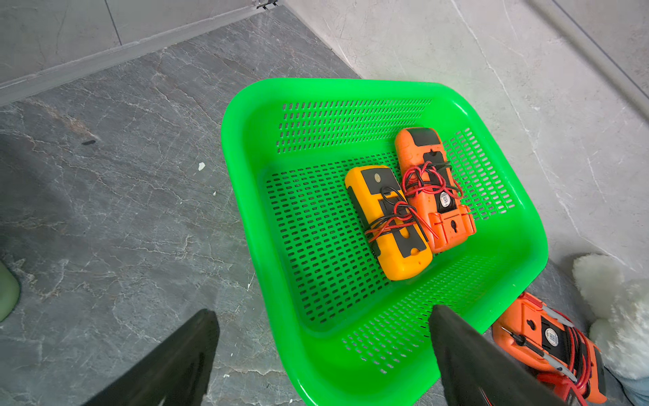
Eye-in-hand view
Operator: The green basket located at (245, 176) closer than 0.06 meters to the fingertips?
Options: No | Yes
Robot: No
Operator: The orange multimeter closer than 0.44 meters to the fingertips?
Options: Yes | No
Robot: Yes
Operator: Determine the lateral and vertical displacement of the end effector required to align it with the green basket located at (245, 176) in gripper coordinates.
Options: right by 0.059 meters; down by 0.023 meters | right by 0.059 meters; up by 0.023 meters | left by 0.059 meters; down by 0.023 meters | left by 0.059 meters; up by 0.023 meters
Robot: left by 0.059 meters; up by 0.023 meters
